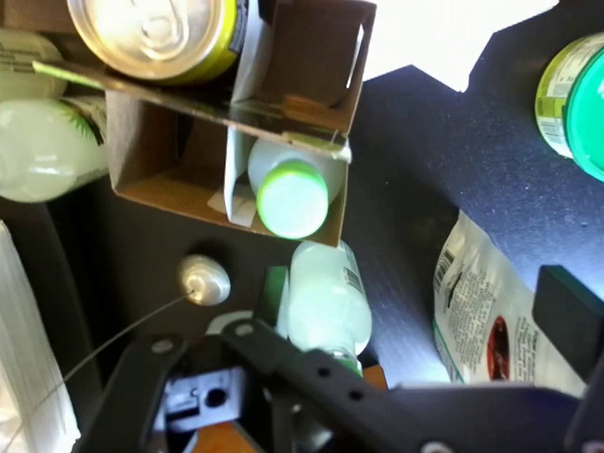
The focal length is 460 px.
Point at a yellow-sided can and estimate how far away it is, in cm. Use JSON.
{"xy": [151, 38], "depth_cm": 16.7}
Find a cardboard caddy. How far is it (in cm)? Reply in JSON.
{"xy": [133, 148], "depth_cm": 23.2}
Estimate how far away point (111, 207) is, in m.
0.332
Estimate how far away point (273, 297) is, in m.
0.134
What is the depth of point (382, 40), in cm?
30.3
